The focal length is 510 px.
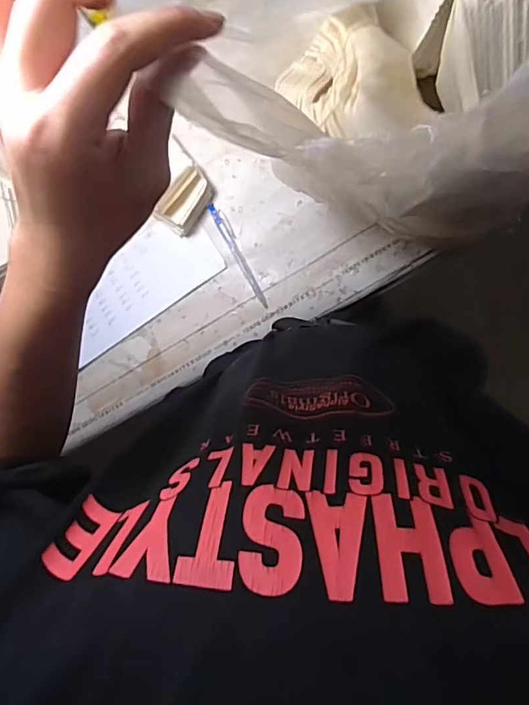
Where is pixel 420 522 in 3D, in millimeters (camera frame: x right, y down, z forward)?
(85, 92, 274)

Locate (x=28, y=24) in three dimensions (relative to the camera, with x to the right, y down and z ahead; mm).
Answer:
(-91, -126, 197)

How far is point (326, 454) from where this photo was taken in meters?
0.321

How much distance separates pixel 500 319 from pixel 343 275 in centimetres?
63.9

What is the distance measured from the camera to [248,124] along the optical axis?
22.9 centimetres

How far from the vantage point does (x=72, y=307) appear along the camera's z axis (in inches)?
11.87

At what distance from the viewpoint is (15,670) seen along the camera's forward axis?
228 millimetres

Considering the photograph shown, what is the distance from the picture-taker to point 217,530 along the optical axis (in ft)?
0.886

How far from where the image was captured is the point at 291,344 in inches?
19.49

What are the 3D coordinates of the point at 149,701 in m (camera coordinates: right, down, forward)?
(-0.048, 0.147, 0.214)

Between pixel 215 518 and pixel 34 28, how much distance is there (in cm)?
23.7

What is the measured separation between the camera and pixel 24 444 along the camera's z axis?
370 mm

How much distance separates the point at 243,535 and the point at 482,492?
15.3 cm

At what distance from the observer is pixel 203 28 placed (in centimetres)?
21.1

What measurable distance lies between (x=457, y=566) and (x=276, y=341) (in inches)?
11.46

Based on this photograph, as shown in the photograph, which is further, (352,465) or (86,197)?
(352,465)

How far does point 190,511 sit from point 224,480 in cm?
2.7

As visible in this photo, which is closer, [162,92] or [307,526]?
[162,92]

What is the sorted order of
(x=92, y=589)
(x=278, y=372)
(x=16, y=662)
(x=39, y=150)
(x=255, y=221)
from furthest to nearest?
1. (x=255, y=221)
2. (x=278, y=372)
3. (x=92, y=589)
4. (x=16, y=662)
5. (x=39, y=150)

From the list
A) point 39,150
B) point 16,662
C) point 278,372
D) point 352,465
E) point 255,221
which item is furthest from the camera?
point 255,221

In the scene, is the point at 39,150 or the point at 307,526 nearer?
the point at 39,150

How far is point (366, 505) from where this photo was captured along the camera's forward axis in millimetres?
283

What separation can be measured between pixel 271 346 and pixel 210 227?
214 millimetres
